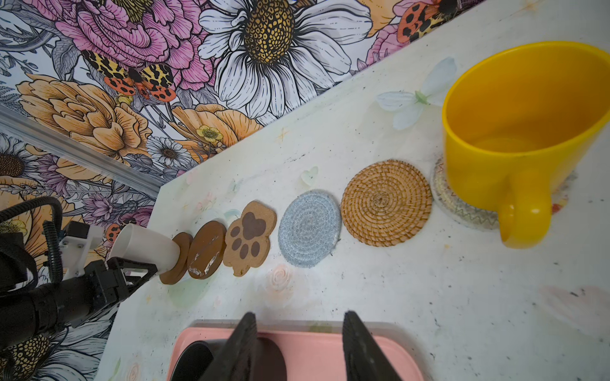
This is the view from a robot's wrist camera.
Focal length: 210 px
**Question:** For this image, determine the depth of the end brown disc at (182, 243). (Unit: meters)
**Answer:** 0.483

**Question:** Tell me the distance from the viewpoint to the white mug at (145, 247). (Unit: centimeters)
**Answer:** 40.6

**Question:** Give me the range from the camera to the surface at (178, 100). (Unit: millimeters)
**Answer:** 480

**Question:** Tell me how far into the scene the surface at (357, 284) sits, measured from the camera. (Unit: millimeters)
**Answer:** 249

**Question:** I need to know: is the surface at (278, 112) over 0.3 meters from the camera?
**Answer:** Yes

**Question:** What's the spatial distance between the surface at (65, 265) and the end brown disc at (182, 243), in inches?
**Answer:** 7.2

